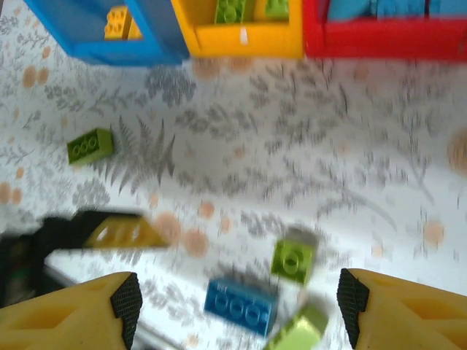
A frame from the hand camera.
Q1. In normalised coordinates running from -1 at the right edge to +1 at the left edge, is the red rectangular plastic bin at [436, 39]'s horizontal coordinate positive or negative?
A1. negative

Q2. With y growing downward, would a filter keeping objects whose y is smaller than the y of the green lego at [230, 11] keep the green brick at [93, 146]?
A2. no

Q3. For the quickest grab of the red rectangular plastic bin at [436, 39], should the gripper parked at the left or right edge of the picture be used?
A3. right

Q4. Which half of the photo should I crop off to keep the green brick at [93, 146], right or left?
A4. right

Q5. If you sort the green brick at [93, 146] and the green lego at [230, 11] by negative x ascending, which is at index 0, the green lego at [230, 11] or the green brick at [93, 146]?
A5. the green lego

